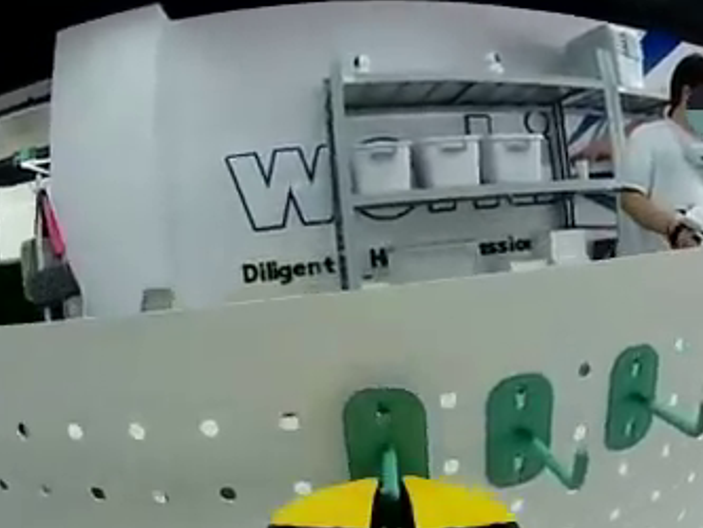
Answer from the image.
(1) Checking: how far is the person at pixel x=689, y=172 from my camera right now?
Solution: ~115.9 cm
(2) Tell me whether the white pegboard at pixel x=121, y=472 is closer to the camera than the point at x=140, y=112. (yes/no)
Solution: yes
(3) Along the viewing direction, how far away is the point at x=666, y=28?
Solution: ~273.6 cm
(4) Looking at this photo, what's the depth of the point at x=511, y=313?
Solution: ~13.5 cm
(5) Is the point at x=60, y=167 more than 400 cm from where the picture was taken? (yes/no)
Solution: no
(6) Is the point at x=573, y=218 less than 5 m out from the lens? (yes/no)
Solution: yes
